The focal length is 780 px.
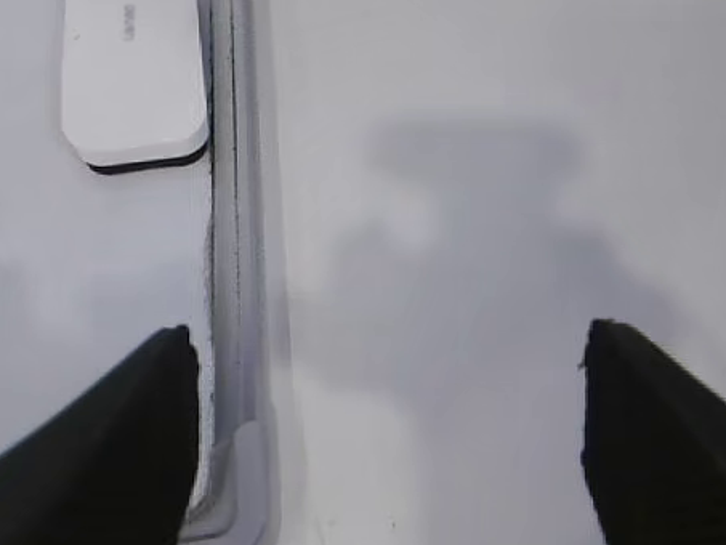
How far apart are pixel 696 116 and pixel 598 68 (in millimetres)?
56

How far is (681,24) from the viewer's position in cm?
42.9

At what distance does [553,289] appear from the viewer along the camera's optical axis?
34.5cm

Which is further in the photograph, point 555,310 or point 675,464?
point 555,310

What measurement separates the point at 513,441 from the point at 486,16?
24.1cm

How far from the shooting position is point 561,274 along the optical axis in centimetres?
34.9

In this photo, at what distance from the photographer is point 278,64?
0.41 m

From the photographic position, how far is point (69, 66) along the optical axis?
35.0cm

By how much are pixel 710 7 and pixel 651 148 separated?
119mm

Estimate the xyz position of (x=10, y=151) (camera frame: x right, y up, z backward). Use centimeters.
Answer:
(-16.2, 5.6, -36.9)

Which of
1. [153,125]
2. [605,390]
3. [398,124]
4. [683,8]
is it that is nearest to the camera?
[605,390]

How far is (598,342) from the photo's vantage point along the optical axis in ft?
0.37

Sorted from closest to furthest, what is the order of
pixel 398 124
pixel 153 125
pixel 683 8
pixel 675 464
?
pixel 675 464 < pixel 153 125 < pixel 398 124 < pixel 683 8

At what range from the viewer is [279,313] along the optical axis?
13.32 inches

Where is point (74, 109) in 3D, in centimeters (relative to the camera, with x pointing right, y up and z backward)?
(-12.4, 7.0, -34.2)

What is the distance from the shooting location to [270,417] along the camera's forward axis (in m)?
0.31

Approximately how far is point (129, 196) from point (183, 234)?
0.03m

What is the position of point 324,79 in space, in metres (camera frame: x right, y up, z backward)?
(-0.020, 0.101, -0.405)

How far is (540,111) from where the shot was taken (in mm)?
396

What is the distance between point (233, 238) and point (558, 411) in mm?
154

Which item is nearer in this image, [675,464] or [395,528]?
[675,464]

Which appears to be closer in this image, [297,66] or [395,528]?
[395,528]

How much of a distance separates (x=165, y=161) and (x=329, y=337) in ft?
0.36
